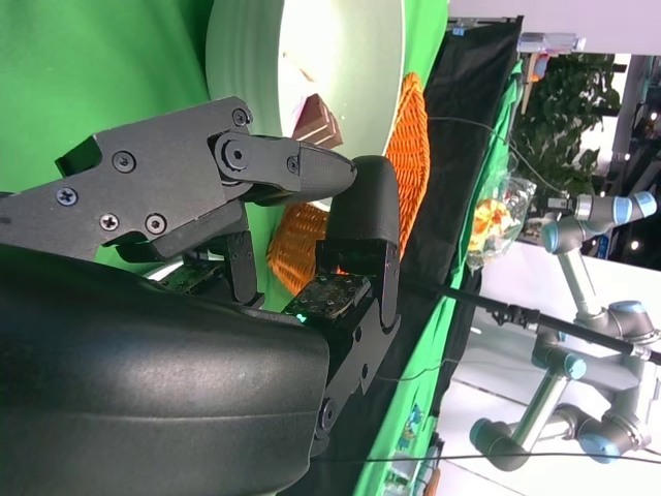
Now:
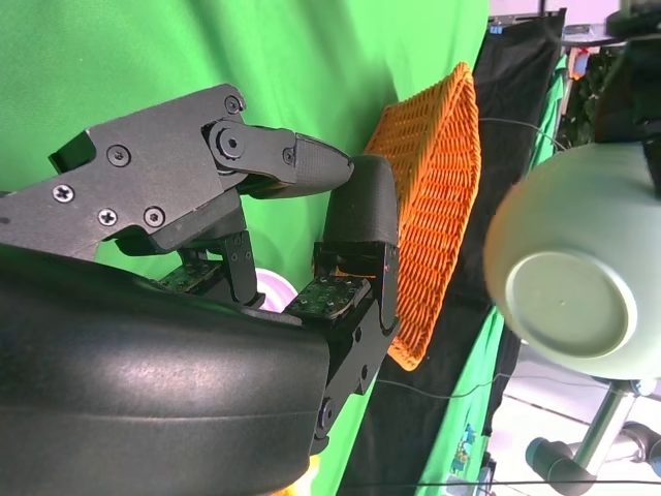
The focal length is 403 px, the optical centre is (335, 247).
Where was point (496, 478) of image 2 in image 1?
[441, 455]
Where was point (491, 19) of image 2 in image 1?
[453, 20]
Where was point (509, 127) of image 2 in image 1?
[466, 127]
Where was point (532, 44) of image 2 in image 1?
[491, 49]
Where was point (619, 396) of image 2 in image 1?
[554, 380]
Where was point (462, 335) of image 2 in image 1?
[412, 322]
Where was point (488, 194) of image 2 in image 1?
[440, 192]
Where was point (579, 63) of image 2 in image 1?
[539, 65]
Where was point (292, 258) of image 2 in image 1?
hidden
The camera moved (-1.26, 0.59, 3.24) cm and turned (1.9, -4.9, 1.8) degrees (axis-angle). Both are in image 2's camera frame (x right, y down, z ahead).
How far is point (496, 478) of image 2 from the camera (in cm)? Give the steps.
In image 1: (441, 455)
Lens distortion: small
Corrected for the turn = (441, 455) rotated by (-1.9, 4.9, -1.8) degrees = (488, 474)
Shift in x = 488 - 496 = -8 px, too small to triangulate
Depth by eye: about 158.2 cm
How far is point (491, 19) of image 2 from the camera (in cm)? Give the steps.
In image 1: (453, 20)
Lens distortion: small
Corrected for the turn = (453, 20) rotated by (-1.9, 4.9, -1.8) degrees = (482, 27)
Shift in x = 482 - 491 = -9 px, too small to triangulate
Depth by eye: about 115.4 cm
